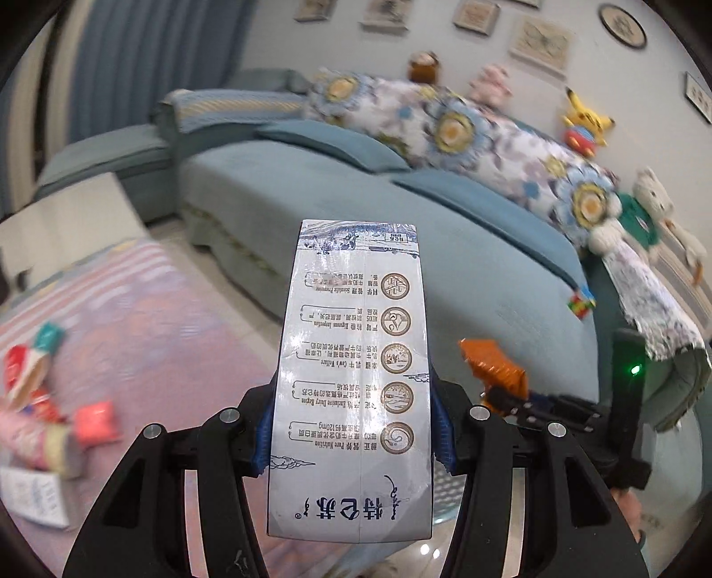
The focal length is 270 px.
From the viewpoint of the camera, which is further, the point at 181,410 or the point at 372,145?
the point at 372,145

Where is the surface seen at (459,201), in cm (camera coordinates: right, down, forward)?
(30.4, -27.2, 73.3)

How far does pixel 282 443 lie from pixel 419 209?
0.70 meters

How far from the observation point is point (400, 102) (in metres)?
0.88

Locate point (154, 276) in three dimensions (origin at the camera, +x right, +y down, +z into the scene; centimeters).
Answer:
(-30.7, -2.7, 33.3)

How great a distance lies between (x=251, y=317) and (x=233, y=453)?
0.84 meters

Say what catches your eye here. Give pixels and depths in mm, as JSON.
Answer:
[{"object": "teal sofa", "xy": [356, 186], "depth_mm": 719}, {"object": "pink striped cloth", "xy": [146, 329], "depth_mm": 267}, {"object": "pale box", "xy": [350, 385], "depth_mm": 90}]

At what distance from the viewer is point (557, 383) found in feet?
1.28

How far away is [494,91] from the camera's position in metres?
0.80

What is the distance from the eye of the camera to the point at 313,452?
0.08m

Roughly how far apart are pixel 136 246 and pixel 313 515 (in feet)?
1.67

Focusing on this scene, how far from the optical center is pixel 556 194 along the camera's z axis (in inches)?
27.09

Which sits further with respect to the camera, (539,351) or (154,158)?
(154,158)

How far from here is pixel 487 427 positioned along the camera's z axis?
0.07 metres

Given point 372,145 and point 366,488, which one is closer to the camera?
point 366,488

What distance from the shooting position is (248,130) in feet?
3.20

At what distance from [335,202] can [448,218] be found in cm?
30.0

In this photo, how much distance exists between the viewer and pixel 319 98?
1.04 meters
